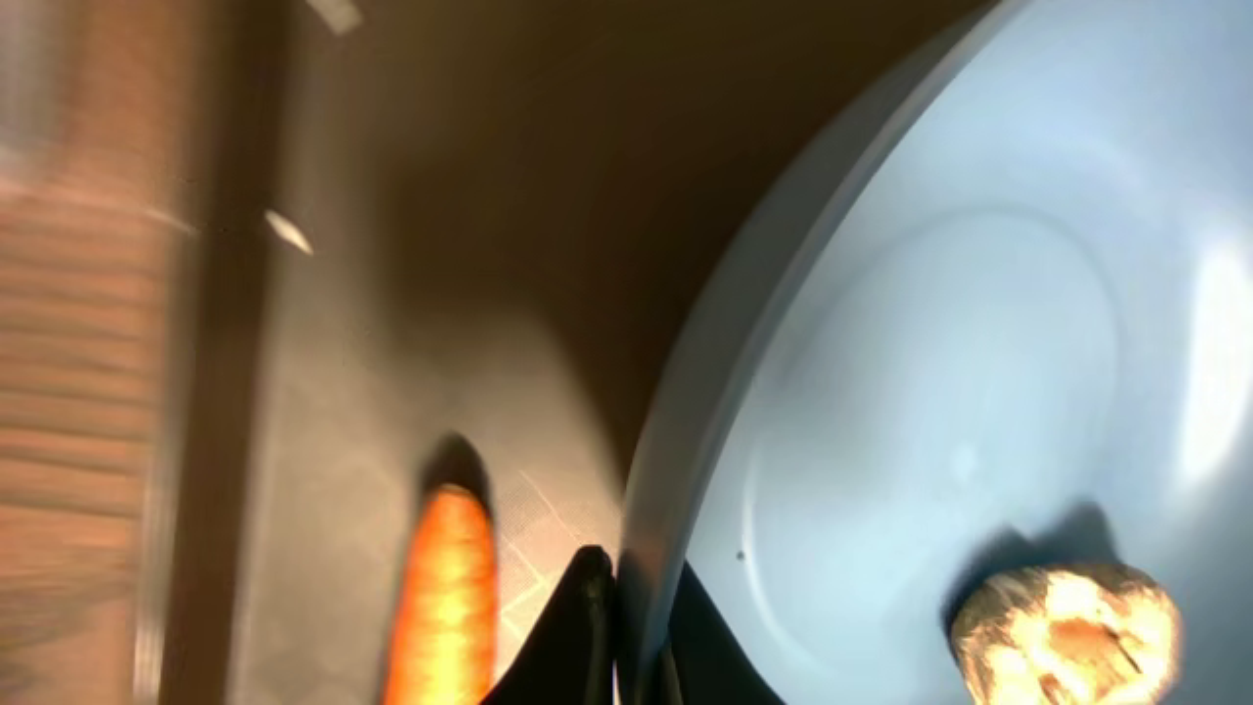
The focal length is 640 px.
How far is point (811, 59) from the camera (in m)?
0.146
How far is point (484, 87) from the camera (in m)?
0.133
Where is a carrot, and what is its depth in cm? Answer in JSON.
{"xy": [445, 613], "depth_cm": 12.9}
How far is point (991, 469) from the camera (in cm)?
14.2
